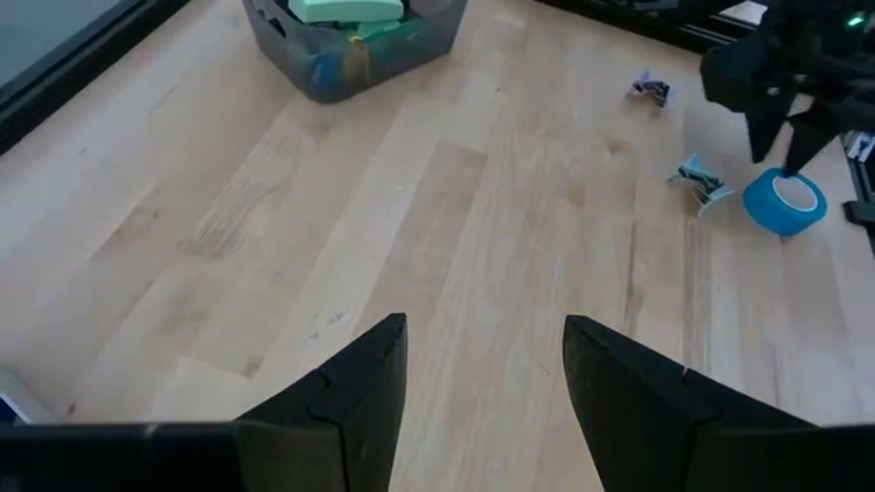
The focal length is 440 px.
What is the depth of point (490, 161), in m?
0.40
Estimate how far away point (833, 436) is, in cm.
4.0
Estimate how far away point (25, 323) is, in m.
0.27
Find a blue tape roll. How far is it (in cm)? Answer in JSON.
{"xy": [785, 219], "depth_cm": 39.5}
